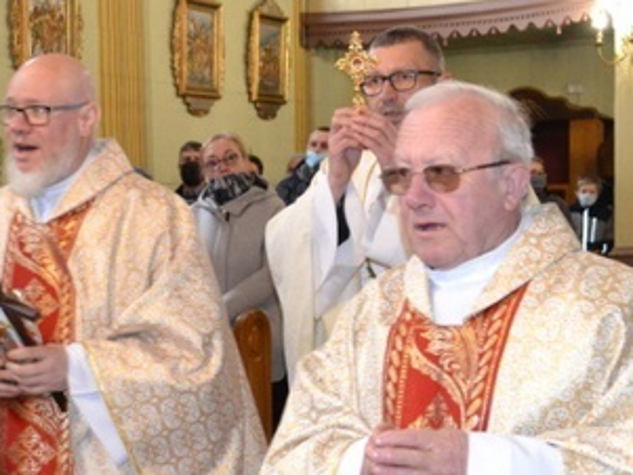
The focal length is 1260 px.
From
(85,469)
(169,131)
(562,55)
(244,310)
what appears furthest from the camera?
(562,55)

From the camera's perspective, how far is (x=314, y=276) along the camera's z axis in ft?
11.4

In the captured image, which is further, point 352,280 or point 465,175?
point 352,280

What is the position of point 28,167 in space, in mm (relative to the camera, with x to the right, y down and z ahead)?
(-674, -165, 2916)

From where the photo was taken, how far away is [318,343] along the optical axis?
355cm

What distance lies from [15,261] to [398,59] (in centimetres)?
103

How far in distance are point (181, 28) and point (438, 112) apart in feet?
32.6

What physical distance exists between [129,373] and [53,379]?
0.17m

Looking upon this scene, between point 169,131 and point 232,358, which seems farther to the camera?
point 169,131

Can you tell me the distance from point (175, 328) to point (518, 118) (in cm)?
98

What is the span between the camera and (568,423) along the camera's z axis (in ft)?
6.72

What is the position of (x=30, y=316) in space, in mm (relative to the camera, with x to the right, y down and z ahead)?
(-601, 165, 2605)

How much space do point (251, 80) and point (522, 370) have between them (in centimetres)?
1104

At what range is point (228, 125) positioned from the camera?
12648mm

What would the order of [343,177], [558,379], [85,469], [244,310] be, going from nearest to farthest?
[558,379]
[85,469]
[343,177]
[244,310]

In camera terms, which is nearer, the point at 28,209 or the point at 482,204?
the point at 482,204

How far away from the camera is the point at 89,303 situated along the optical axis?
9.36 ft

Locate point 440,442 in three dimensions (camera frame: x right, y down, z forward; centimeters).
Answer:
(19, 32, 197)

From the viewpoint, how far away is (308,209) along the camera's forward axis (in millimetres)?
3492

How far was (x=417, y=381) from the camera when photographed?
2.20 metres

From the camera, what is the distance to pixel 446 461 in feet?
6.41

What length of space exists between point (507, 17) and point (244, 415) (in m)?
10.3

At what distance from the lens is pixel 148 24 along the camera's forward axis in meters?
11.5
